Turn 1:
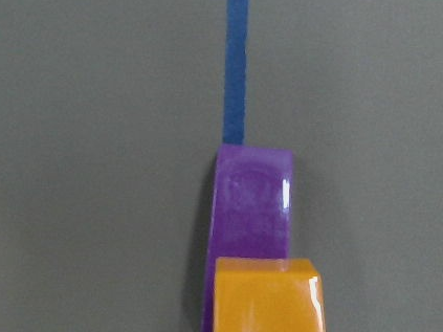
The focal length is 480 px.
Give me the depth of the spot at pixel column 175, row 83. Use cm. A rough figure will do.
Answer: Approx. 22cm.
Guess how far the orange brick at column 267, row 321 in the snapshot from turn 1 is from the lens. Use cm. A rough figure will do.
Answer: Approx. 15cm.
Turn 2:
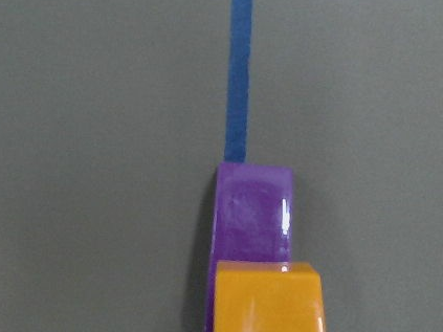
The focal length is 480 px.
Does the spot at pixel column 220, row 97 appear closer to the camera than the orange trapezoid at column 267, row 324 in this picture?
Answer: No.
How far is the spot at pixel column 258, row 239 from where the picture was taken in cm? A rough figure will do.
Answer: Approx. 19cm.
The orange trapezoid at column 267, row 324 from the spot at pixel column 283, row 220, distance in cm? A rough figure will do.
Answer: Approx. 5cm.
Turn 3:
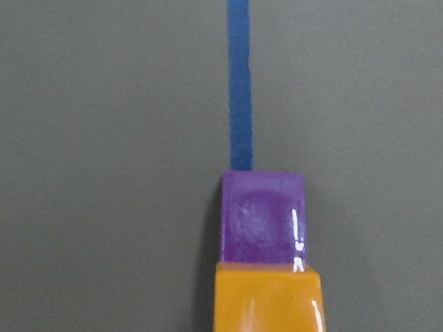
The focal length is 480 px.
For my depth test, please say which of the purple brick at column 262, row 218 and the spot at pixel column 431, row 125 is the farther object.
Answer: The spot at pixel column 431, row 125.
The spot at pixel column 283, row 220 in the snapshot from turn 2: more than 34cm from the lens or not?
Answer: No.
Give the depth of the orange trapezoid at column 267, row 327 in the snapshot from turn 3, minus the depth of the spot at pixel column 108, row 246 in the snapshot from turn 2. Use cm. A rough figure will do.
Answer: -8cm.
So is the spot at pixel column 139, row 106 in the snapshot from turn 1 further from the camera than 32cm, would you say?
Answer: No.
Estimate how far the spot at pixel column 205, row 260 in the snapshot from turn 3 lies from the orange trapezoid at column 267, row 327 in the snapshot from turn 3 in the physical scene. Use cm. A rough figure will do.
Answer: Approx. 6cm.
